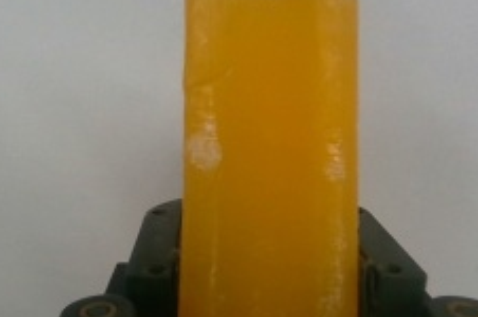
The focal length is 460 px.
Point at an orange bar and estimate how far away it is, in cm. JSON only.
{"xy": [269, 252], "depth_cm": 7.6}
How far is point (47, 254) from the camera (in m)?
0.186
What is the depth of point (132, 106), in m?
0.191
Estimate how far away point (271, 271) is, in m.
0.076
